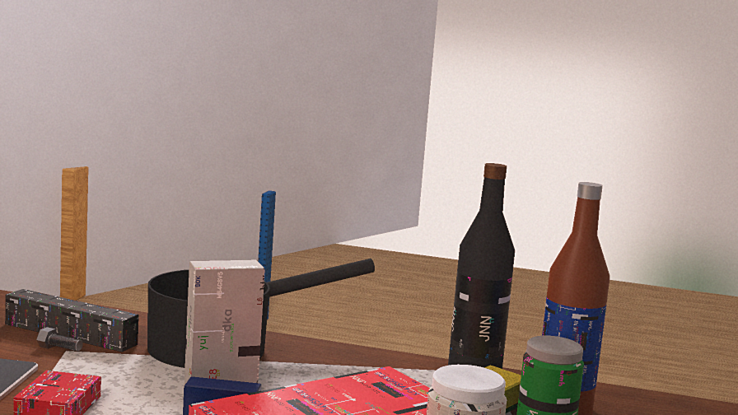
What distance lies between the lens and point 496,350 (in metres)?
1.364

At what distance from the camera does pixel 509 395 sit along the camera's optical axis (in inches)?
50.21

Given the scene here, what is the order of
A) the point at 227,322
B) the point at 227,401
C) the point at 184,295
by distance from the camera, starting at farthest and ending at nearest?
the point at 184,295, the point at 227,322, the point at 227,401

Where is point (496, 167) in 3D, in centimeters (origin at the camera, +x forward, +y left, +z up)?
(133.1, -17.0, 5.3)

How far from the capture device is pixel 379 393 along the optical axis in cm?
117.0

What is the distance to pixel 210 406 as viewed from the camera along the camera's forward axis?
109.5 cm

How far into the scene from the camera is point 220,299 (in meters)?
1.216

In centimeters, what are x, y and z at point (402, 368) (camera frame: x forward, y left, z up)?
(141.4, -4.7, -22.8)

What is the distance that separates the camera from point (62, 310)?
1421mm

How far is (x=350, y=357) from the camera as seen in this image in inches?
56.72

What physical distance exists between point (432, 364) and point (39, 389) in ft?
1.801

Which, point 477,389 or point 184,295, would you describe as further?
point 184,295

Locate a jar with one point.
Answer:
(551, 377)

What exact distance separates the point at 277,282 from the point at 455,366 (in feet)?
1.605

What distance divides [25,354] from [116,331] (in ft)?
0.401

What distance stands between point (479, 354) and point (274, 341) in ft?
1.043

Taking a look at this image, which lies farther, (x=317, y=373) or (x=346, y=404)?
(x=317, y=373)

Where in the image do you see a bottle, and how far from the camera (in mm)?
(581, 290), 1240 mm

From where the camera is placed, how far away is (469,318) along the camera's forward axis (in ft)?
4.439

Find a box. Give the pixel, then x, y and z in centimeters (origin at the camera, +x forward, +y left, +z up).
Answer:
[224,319], at (122.4, 17.7, -13.8)
